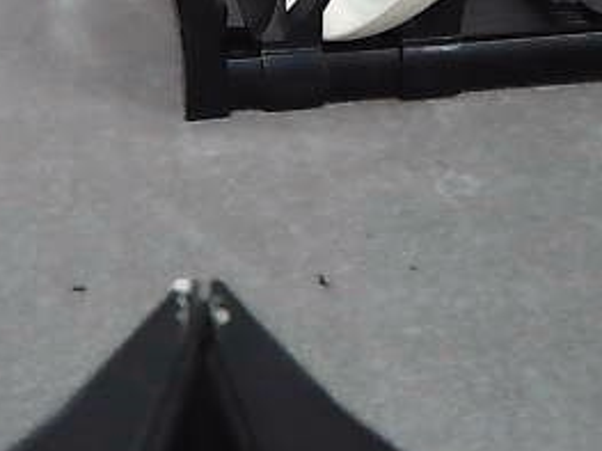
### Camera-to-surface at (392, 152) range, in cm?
approx. 36.8 centimeters

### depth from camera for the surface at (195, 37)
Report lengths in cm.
approx. 36.2 centimeters

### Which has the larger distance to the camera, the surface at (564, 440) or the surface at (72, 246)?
the surface at (72, 246)

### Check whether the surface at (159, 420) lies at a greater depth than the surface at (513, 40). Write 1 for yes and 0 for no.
0

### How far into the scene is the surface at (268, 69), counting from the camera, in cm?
approx. 37.7 centimeters

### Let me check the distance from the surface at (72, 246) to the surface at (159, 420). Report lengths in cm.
approx. 23.3 centimeters

